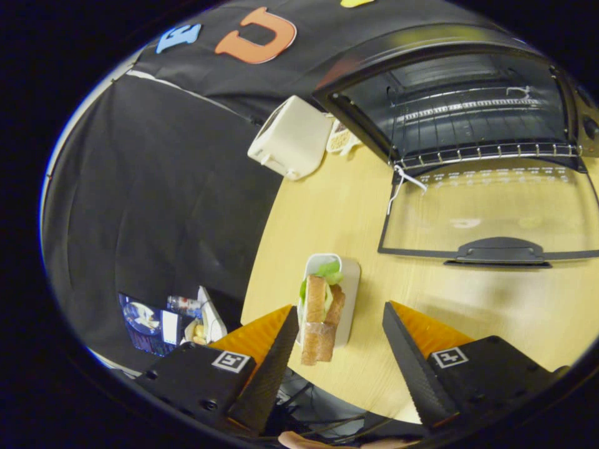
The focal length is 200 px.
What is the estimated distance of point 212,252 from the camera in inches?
36.76

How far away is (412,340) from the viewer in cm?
7.4

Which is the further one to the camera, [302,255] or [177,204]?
[177,204]

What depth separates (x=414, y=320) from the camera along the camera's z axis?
0.307 ft

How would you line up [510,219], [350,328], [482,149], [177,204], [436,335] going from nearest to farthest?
[436,335] → [510,219] → [482,149] → [350,328] → [177,204]

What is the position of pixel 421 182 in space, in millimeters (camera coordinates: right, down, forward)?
(166, -69, 235)

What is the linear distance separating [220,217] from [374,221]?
0.795 m

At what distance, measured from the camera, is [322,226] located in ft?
1.237

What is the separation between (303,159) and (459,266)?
37.8 cm

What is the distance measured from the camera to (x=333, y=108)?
7.02 inches

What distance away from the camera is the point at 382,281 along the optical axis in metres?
0.236

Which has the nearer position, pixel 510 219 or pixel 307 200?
pixel 510 219

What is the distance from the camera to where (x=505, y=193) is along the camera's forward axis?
12.9 centimetres

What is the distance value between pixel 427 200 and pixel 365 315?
196mm

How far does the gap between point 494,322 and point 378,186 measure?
0.285 metres

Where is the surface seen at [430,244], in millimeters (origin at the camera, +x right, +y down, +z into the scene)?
(149, 26, 193)

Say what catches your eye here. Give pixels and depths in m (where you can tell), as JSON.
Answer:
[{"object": "wall", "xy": [148, 206]}, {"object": "toaster oven", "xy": [467, 93]}, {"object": "table", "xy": [360, 206], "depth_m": 0.318}]

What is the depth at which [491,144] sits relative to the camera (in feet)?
0.431
